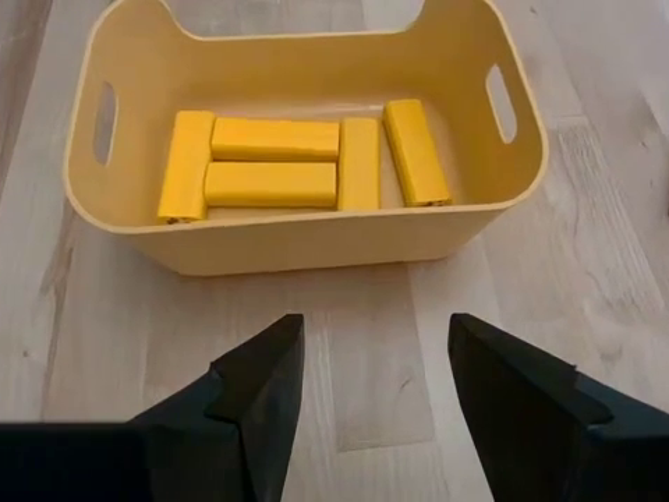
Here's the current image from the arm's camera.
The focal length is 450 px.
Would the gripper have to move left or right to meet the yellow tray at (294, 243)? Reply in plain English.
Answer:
Left, judging by the image.
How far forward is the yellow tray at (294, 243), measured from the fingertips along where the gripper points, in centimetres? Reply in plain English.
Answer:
8.9 centimeters in the pointing direction.
